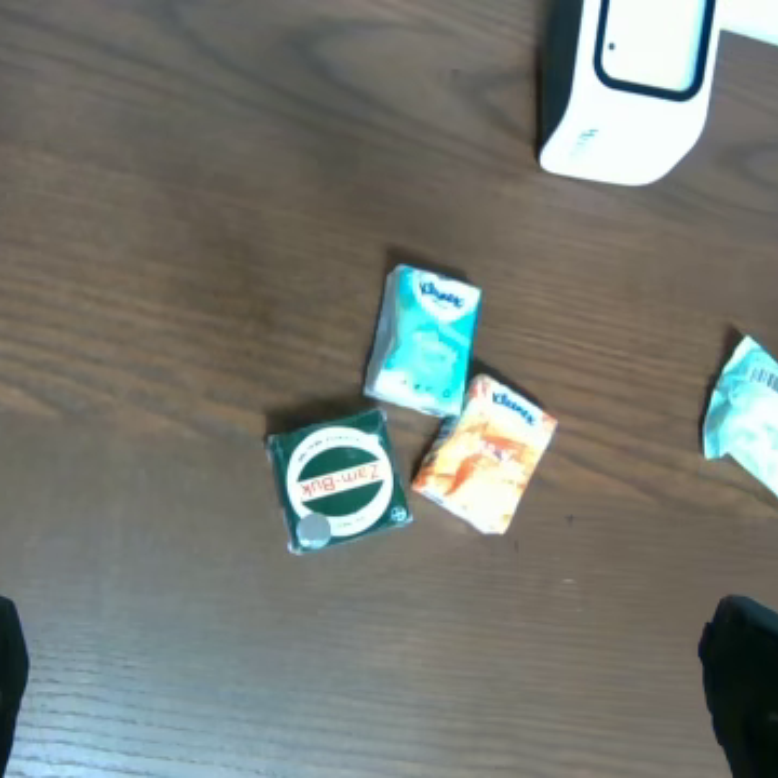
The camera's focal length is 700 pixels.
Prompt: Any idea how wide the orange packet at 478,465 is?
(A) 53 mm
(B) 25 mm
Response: A

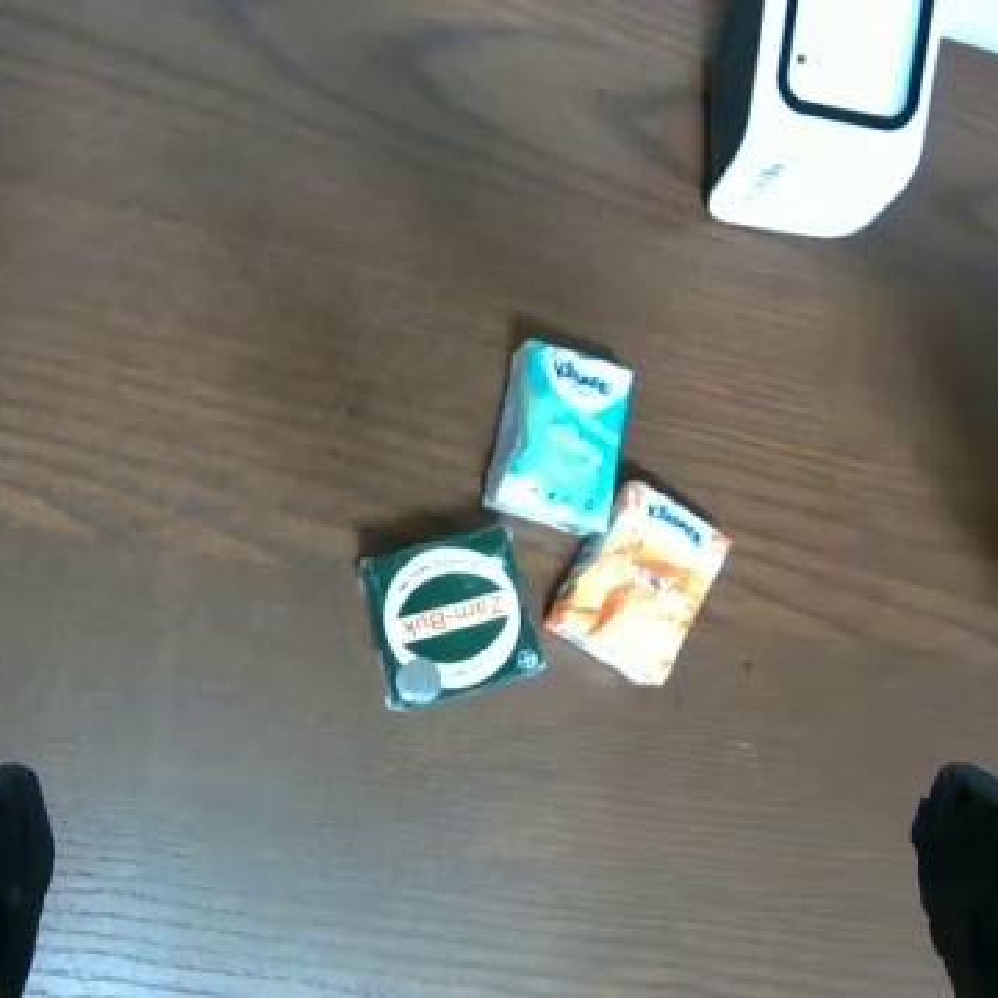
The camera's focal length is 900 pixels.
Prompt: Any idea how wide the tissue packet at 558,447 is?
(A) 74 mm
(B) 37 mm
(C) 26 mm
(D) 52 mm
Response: D

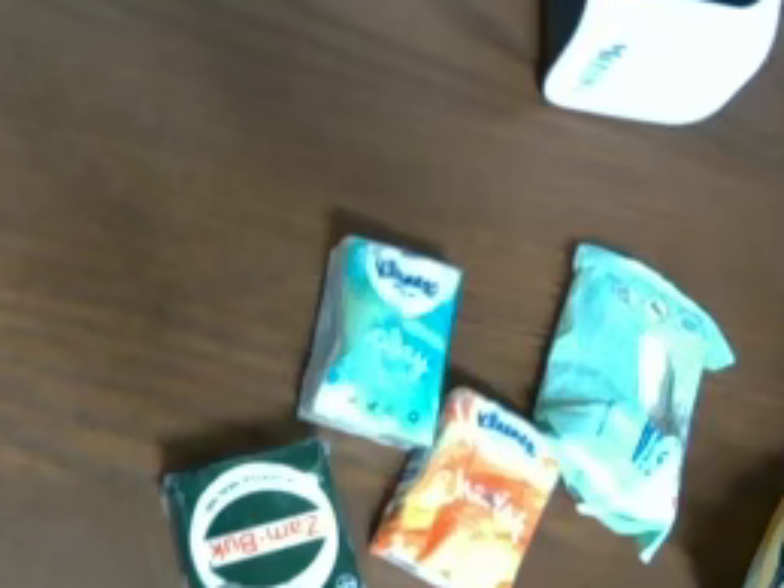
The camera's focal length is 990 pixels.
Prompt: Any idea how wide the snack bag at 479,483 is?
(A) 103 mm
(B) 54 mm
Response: B

